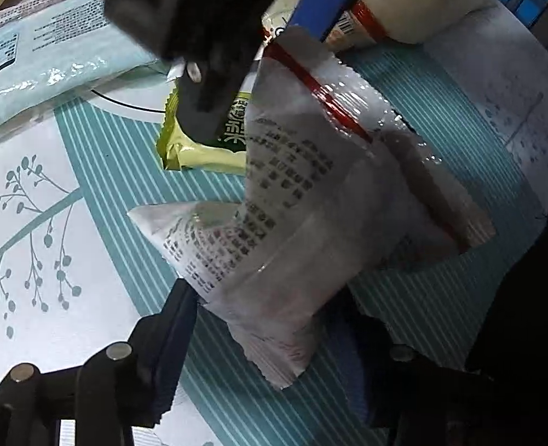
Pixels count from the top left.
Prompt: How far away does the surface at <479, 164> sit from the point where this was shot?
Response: 0.173m

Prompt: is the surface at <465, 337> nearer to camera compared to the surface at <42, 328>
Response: No

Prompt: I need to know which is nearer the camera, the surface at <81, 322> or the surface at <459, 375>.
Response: The surface at <459, 375>

